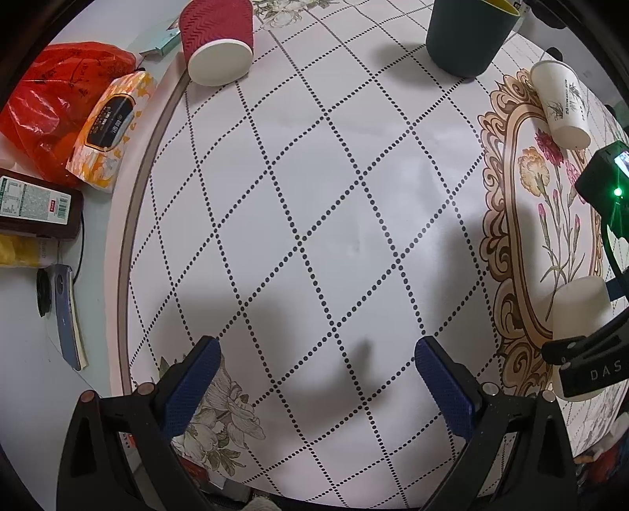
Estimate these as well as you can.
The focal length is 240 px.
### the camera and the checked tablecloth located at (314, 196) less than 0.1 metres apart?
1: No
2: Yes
1: No

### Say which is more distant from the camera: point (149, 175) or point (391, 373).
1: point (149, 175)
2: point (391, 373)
1: point (149, 175)

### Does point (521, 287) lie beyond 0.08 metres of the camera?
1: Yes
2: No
1: Yes

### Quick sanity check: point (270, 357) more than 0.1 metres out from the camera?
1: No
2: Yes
2: Yes

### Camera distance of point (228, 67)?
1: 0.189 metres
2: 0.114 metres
1: 0.189 metres

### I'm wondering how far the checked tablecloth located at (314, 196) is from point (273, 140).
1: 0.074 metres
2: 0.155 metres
1: 0.074 metres

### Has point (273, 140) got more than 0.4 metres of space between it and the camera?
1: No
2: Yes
1: No

